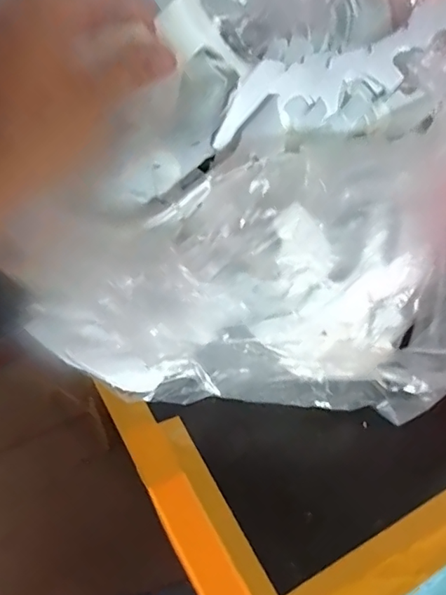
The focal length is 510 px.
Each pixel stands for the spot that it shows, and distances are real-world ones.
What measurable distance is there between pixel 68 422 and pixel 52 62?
0.926m

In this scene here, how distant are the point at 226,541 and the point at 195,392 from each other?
0.372 feet

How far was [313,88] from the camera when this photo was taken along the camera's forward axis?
1.678 ft

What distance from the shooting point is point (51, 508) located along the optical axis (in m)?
1.013

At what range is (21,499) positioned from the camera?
1.024m

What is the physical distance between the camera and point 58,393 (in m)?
1.099

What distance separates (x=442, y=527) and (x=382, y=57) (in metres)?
0.399

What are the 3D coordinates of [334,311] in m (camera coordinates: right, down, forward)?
(0.087, 0.017, 0.397)

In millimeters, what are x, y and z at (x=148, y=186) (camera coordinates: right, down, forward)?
(-67, -92, 513)

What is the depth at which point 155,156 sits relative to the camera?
0.529 metres

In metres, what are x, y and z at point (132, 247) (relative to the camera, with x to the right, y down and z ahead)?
(-0.071, -0.032, 0.434)

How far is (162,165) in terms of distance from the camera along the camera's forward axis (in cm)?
53.1

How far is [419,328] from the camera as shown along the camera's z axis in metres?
0.387

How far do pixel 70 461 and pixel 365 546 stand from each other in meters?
0.865

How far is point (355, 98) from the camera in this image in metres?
0.494

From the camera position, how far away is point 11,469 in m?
1.057
